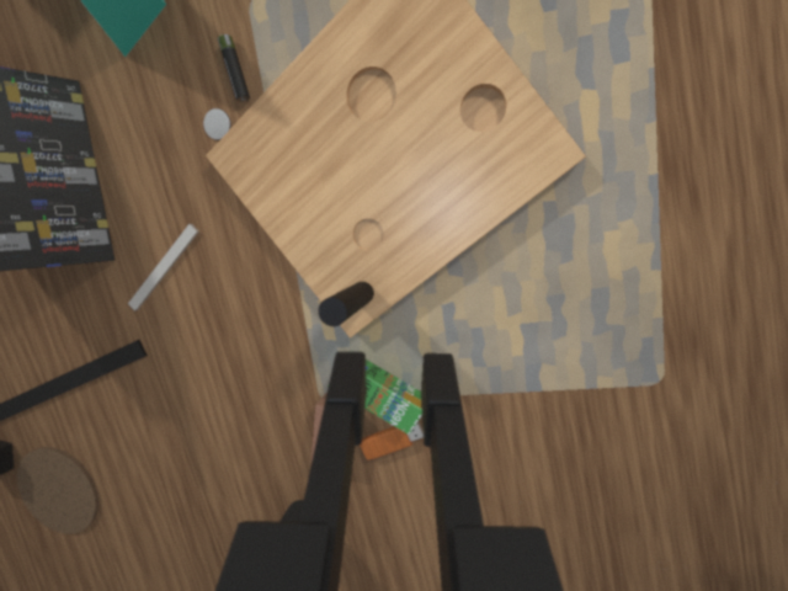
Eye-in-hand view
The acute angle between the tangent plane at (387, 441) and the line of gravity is 88°.
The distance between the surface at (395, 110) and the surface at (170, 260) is 22 centimetres.
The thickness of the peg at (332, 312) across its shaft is 2 centimetres.
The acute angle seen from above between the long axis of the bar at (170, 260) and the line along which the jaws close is 46°.
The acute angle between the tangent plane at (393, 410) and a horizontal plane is 0°.
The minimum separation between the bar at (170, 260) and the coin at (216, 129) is 7 centimetres.
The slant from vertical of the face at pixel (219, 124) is 90°.
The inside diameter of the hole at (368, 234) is 2 centimetres.
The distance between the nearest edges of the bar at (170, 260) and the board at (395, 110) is 5 centimetres.
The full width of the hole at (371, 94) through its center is 3 centimetres.
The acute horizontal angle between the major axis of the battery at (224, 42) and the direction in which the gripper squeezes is 73°.
